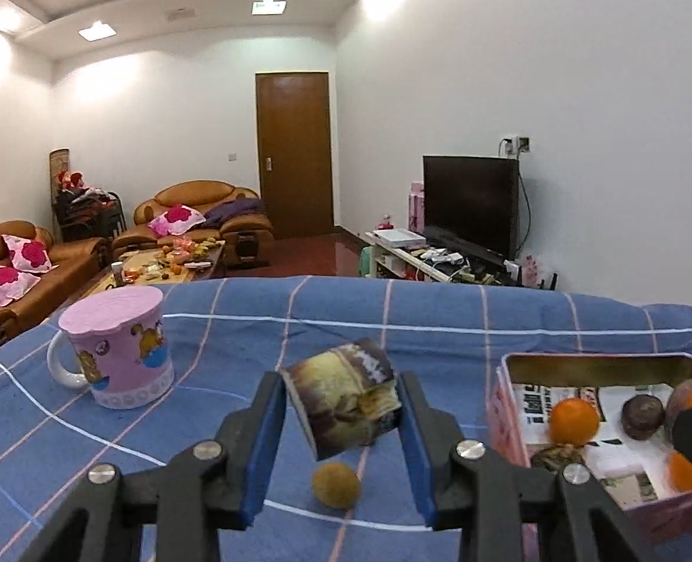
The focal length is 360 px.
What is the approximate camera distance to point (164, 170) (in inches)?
144.09

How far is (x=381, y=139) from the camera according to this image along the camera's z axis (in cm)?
298.7

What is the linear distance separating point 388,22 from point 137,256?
2661mm

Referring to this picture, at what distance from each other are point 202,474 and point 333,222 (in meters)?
4.507

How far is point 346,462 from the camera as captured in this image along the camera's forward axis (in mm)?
214

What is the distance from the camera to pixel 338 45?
12.126 ft

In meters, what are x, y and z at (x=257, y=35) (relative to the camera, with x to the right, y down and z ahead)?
(-1.046, -2.985, 3.532)

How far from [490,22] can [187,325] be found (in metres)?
1.984

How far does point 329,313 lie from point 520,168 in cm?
154.3

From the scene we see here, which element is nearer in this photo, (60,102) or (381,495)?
(381,495)

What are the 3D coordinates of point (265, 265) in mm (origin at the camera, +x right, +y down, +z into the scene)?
(-742, -149, 3296)

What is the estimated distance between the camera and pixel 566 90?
112.4 cm

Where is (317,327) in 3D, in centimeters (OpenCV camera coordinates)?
(-2.6, 4.2, 32.5)

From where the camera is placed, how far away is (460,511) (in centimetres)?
6.3

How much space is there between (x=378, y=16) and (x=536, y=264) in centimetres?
266.4

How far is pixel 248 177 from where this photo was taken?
3.994 metres

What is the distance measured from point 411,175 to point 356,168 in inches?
49.56

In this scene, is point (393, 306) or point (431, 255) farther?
point (431, 255)

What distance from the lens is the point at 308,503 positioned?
0.179m

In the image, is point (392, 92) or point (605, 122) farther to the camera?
point (392, 92)

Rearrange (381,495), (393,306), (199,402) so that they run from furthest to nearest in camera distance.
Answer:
1. (393,306)
2. (199,402)
3. (381,495)

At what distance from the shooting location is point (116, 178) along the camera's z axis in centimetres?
348.7

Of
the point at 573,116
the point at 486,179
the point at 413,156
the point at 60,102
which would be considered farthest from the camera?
the point at 60,102
